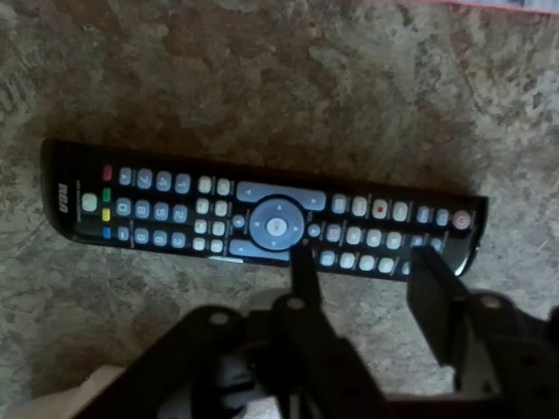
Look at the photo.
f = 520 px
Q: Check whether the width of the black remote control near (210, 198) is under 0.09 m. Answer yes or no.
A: yes
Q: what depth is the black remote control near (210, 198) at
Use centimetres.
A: about 23.3 cm
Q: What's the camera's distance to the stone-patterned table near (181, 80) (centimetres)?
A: about 23.8 cm
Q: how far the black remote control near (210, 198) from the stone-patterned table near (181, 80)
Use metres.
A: about 0.056 m
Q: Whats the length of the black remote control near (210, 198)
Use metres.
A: about 0.201 m
